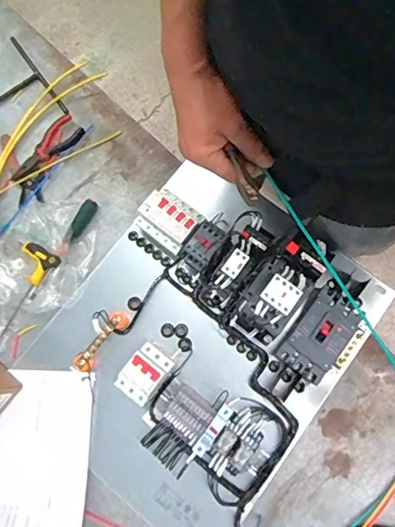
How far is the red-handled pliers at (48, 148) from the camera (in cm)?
83.5
